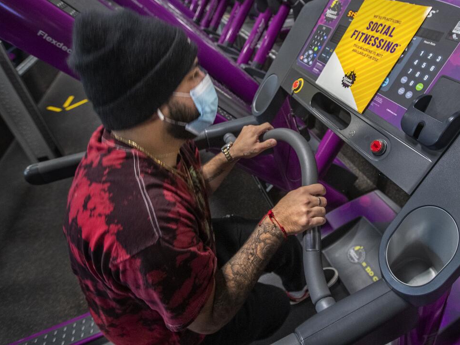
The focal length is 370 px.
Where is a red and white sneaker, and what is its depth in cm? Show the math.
Pixel: (305, 292)
Edge pixels: (290, 300), (338, 271)
Span in the image = sqrt((338 - 290)^2 + (300 - 271)^2) = 56 px
Actual span: about 17.9 cm
Depth = focal length * actual span / span in the image = 370 * 17.9 / 56 = 118.3 cm
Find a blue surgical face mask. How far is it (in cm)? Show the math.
Pixel: (201, 104)
Edge pixels: (185, 127), (212, 82)
Span in the image = sqrt((212 - 185)^2 + (127 - 82)^2) = 52 px
Actual span: about 11.5 cm
Depth = focal length * actual span / span in the image = 370 * 11.5 / 52 = 81.8 cm
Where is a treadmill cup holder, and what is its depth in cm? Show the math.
Pixel: (421, 245)
Edge pixels: (398, 281), (445, 211)
Span in the image = sqrt((445 - 398)^2 + (281 - 211)^2) = 84 px
Actual span: about 14.4 cm
Depth = focal length * actual span / span in the image = 370 * 14.4 / 84 = 63.4 cm
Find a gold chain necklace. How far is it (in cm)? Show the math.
Pixel: (159, 161)
Edge pixels: (111, 132), (192, 181)
Span in the image = sqrt((192 - 111)^2 + (181 - 132)^2) = 95 px
Actual span: about 19.7 cm
Depth = focal length * actual span / span in the image = 370 * 19.7 / 95 = 76.7 cm
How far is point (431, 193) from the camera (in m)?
0.62
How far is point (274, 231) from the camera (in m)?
0.77
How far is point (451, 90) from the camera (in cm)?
62.7
